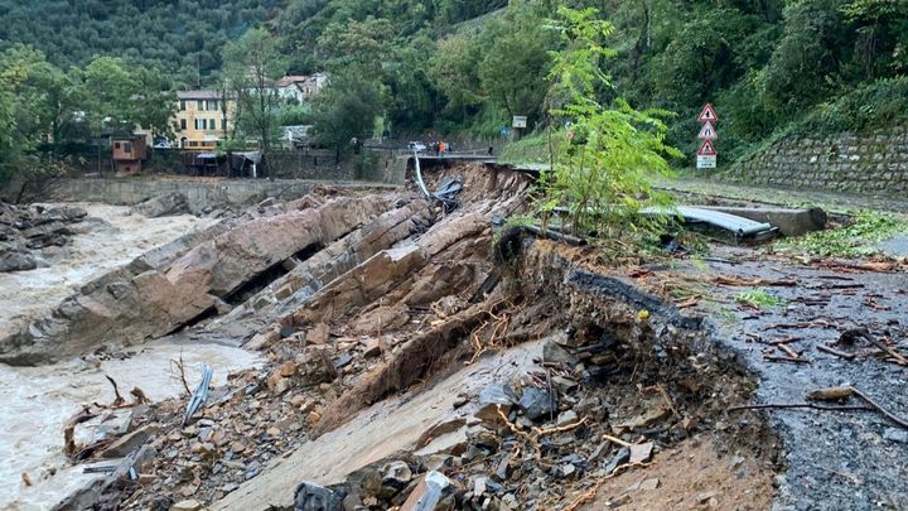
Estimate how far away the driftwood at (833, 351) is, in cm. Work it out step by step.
Edges: (816, 346), (855, 358)
True span ≈ 24.2 cm
Span in pixels = √((855 − 816)² + (358 − 346)²) = 41 px
Focal length ≈ 730 px
Distance = focal length × true span / span in pixels = 730 × 24.2 / 41 = 430.9 cm
